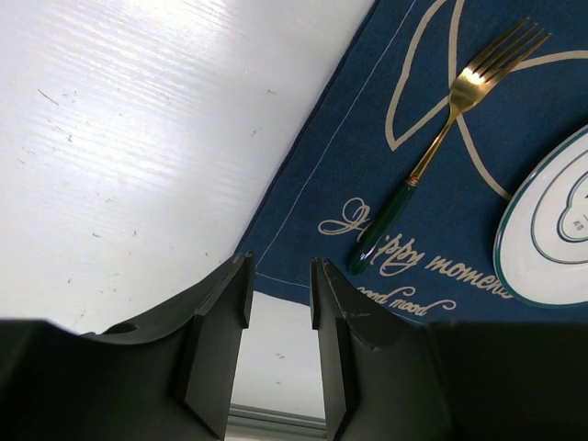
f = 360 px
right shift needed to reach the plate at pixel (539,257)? yes
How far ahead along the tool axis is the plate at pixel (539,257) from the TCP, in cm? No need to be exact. 9 centimetres
